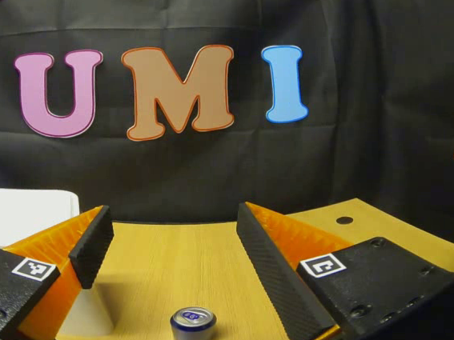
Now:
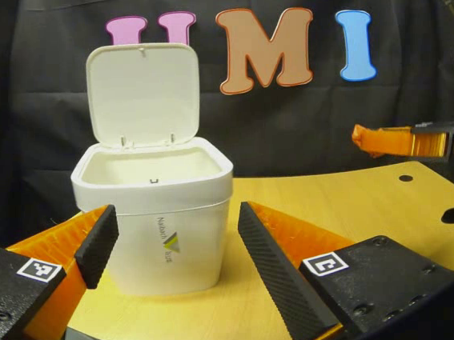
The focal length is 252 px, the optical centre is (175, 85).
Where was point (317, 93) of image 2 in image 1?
[239, 137]
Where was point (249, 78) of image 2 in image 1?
[159, 123]
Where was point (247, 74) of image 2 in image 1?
[157, 118]
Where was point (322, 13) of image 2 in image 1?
[245, 49]
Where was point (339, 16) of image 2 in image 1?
[266, 52]
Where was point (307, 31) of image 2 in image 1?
[227, 70]
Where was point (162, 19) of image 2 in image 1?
[68, 58]
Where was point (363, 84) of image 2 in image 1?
[293, 125]
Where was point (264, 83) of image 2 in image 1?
[177, 129]
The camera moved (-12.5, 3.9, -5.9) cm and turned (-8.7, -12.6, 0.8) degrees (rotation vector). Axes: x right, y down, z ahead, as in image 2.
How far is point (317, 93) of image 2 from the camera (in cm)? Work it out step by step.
In image 1: (239, 137)
Lens distortion: too large to triangulate
Estimated depth ≈ 76.4 cm
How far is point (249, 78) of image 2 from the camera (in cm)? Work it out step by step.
In image 1: (159, 123)
Lens distortion: too large to triangulate
Estimated depth ≈ 79.4 cm
